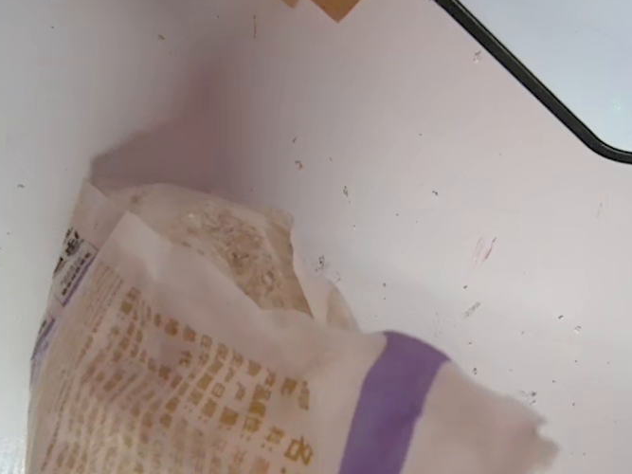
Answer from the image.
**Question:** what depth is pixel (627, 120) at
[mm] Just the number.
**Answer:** 240

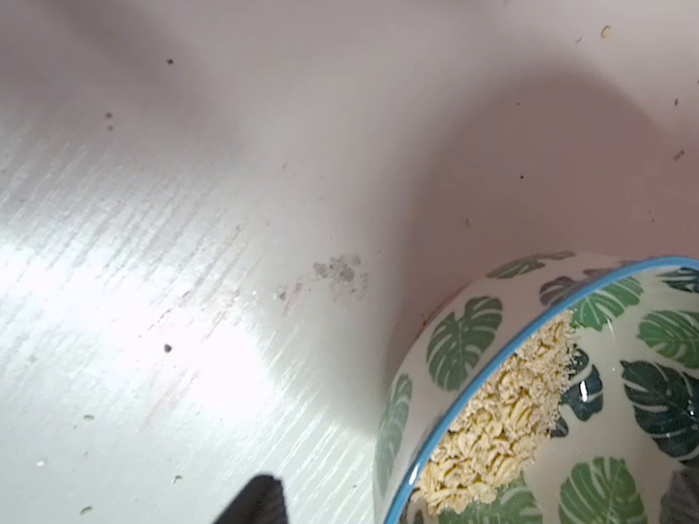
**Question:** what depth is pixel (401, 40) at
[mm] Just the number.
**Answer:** 145

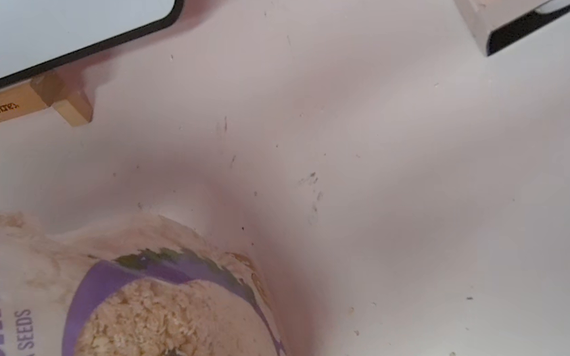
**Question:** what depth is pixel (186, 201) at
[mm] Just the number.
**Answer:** 313

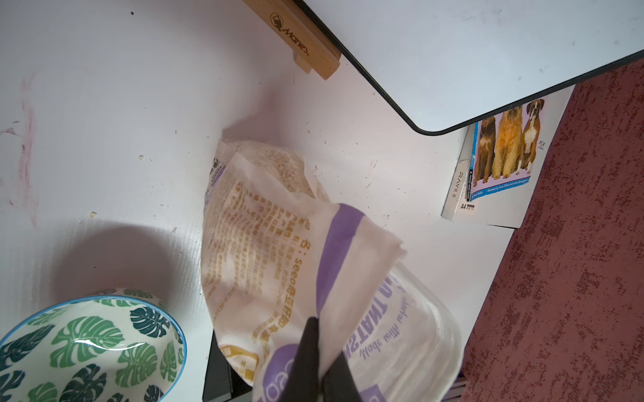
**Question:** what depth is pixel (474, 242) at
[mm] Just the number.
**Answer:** 430

